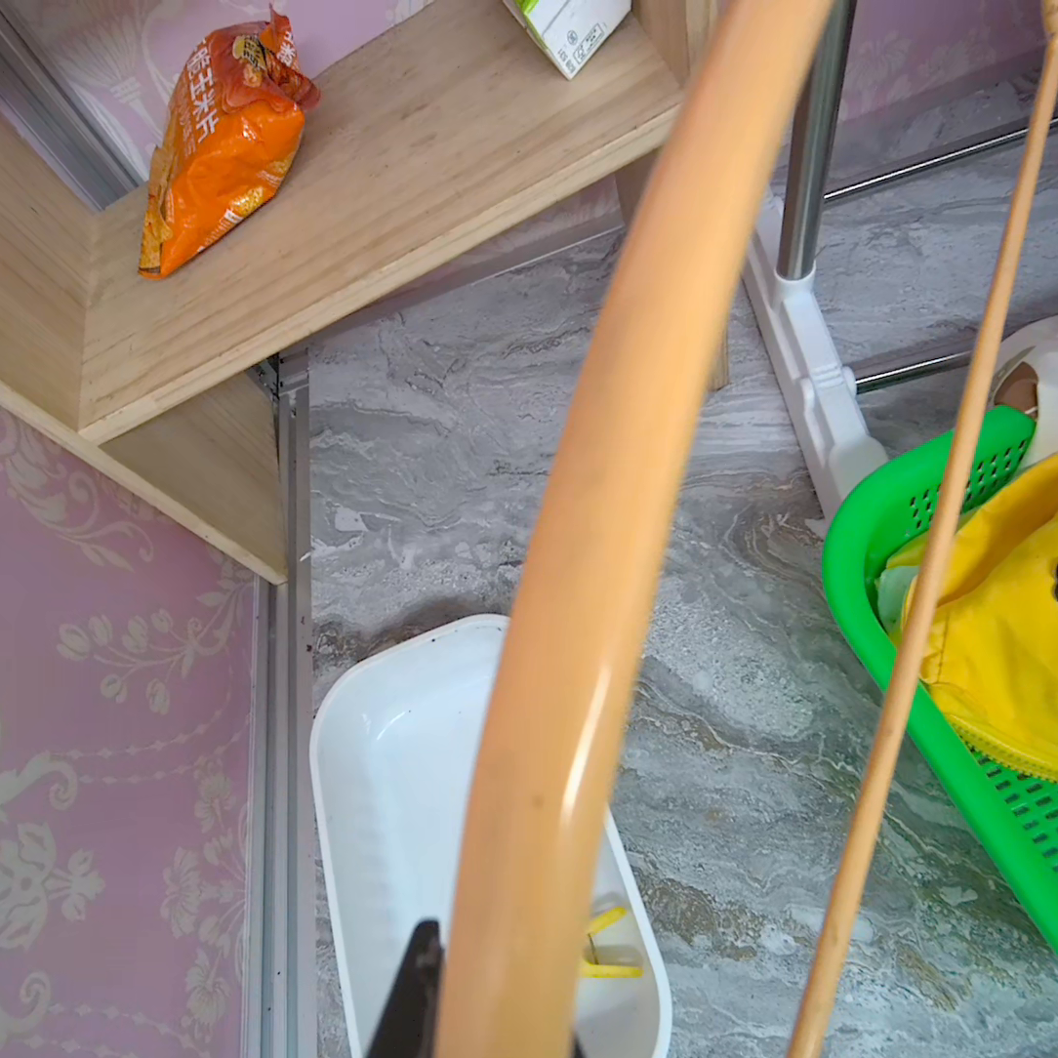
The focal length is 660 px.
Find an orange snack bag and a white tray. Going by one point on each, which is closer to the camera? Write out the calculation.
Orange snack bag: pixel (242, 100), depth ≈ 35.1 cm
White tray: pixel (405, 710), depth ≈ 45.9 cm
Compare the depths: 35.1 < 45.9
Answer: orange snack bag
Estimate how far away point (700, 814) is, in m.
0.39
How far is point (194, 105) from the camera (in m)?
0.37
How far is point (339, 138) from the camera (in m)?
0.40
